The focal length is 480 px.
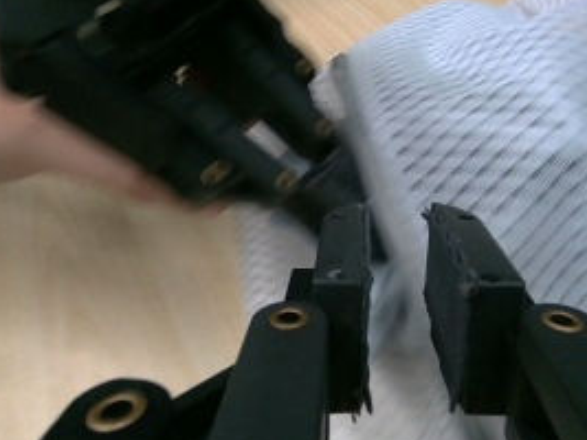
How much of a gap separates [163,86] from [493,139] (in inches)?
3.82

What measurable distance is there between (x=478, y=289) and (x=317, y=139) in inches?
4.14

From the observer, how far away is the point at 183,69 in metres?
0.165

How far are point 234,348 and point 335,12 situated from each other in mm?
260

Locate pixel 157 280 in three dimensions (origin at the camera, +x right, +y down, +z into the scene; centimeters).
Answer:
(-6.3, 2.8, 23.5)

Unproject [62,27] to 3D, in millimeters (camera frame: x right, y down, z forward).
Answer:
(-59, -50, 129)

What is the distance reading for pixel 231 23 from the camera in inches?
6.29

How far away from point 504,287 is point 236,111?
0.130 metres

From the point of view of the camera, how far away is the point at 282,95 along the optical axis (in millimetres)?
163

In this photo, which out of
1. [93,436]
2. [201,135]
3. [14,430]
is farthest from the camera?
[14,430]

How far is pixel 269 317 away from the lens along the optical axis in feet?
0.232

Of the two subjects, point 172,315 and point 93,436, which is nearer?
point 93,436

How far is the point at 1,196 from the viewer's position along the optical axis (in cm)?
28.4

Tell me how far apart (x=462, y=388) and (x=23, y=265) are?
240mm

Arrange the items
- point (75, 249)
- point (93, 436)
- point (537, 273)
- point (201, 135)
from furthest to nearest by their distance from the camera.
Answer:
point (75, 249) → point (201, 135) → point (537, 273) → point (93, 436)

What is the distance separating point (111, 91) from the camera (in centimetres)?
13.3

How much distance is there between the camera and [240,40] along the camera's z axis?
15.9cm

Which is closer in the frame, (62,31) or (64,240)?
(62,31)

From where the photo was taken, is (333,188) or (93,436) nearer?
(93,436)

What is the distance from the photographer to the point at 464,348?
7.2cm

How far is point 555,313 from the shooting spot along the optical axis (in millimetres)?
65

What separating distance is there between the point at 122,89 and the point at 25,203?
17.5 centimetres

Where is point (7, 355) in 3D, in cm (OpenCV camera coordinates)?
(-12.3, 5.9, 22.5)
